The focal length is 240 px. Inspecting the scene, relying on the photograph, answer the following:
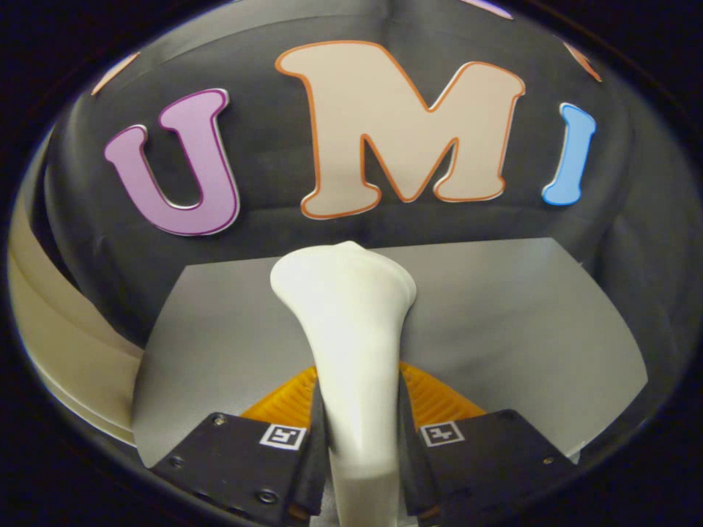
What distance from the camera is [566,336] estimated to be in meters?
0.147

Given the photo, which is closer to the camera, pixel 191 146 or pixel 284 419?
pixel 284 419

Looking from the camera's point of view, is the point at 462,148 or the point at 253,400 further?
the point at 462,148

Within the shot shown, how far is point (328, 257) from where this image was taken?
200 mm

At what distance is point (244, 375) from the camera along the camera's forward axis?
0.152 meters

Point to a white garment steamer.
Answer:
[345,307]

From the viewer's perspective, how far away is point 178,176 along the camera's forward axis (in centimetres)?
27.7

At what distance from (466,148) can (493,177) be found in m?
0.083

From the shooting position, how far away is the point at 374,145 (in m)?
0.280

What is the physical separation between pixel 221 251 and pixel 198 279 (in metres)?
0.177

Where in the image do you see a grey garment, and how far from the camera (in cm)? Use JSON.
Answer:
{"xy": [521, 329], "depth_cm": 16.4}

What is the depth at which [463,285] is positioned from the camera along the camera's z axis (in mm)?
214

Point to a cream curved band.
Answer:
(59, 344)

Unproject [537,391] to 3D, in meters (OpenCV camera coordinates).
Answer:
(0.141, 0.111, 0.114)

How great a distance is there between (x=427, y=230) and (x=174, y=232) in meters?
0.468

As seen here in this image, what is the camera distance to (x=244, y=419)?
65 mm

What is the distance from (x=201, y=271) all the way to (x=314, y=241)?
0.641 feet

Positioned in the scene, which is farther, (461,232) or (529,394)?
(461,232)

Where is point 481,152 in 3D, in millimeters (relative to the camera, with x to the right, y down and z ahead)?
(194, -199, 291)

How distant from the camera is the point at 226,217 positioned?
0.348 m
